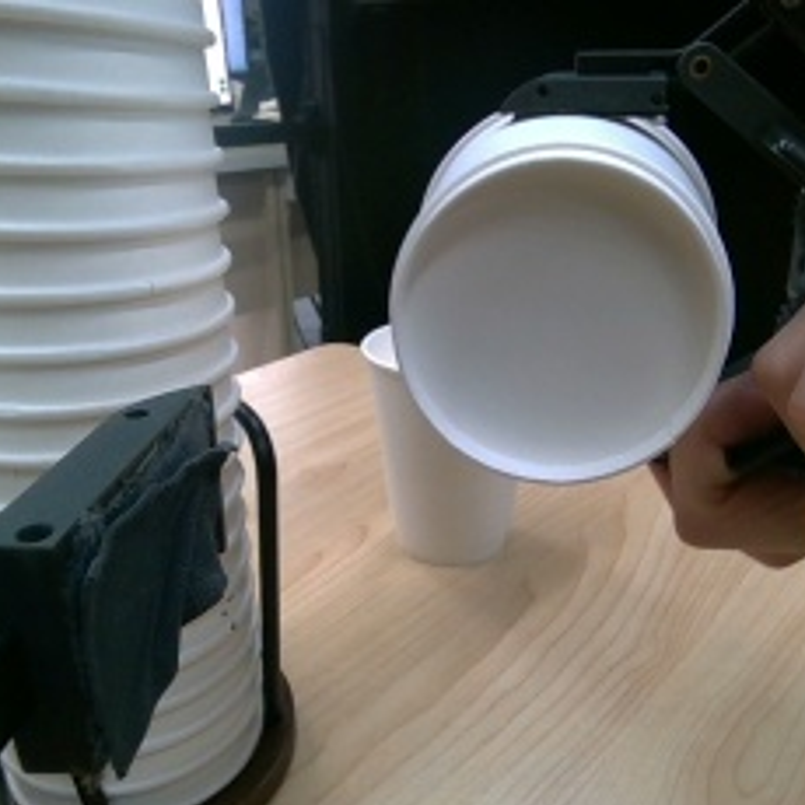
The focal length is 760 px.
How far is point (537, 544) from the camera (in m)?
0.405
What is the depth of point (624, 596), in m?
0.364
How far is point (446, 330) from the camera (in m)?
0.135
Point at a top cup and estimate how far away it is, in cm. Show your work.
Location: (561, 306)
Opposite edges: (393, 299), (733, 299)
Size in pixels = 733 - 393 = 340 px
True size ~ 5.7 cm
Depth = focal length * true size / size in pixels = 760 * 5.7 / 340 = 12.7 cm
